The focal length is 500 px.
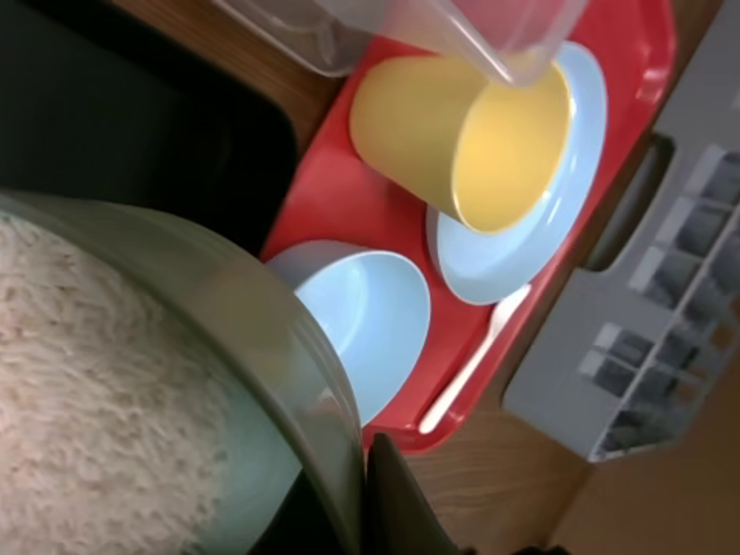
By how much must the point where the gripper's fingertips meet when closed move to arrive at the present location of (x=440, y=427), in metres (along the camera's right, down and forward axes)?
(0.066, 0.101, 0.355)

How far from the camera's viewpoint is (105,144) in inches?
7.29

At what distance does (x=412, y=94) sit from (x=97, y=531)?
0.183m

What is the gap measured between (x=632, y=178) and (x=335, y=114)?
1.291 feet

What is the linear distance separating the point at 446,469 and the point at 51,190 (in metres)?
0.456

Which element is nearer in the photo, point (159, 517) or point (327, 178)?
point (159, 517)

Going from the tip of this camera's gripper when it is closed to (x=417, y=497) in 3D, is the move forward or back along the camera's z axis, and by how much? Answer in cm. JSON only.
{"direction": "back", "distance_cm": 2.8}

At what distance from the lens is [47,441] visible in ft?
0.340

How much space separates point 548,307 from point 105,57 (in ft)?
1.495

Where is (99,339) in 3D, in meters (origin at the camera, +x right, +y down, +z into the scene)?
(-0.056, 0.013, 0.102)

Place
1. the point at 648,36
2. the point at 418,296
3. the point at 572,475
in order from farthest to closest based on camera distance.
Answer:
the point at 572,475 → the point at 648,36 → the point at 418,296

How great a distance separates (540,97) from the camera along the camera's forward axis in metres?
0.225

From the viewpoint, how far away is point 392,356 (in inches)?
12.40

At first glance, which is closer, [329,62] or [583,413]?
[329,62]

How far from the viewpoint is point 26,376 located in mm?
101

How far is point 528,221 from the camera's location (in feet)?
1.329

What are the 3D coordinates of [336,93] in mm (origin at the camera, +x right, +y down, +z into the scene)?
(-16, -90, 243)

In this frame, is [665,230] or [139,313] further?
[665,230]

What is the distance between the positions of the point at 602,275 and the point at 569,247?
0.153 feet

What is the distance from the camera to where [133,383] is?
10.5cm

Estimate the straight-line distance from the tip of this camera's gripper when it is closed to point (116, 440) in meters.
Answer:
0.053

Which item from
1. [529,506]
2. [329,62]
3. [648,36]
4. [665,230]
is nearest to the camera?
[329,62]

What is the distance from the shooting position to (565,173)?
40.5cm

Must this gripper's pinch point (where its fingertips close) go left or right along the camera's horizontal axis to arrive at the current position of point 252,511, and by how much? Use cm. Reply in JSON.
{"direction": "left", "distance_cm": 2.4}

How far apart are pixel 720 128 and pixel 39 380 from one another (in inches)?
21.91

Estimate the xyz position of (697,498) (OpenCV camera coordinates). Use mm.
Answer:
(576, 389, 879)

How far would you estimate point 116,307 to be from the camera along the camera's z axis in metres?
0.101
